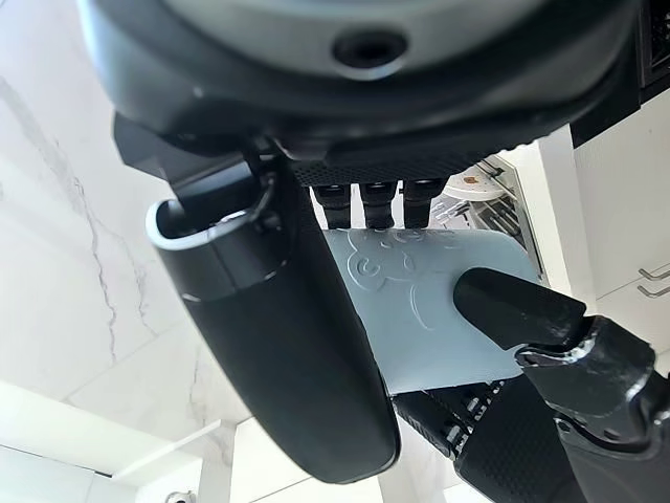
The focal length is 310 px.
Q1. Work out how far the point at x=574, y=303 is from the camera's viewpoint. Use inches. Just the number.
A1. 3.8

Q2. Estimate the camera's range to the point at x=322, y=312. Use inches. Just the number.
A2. 2.8

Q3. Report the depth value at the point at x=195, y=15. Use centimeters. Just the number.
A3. 3.9

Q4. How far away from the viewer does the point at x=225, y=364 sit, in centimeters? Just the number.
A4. 7.2

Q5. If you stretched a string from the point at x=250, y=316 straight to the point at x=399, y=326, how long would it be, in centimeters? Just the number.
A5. 7.1

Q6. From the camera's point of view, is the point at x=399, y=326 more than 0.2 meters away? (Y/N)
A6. N

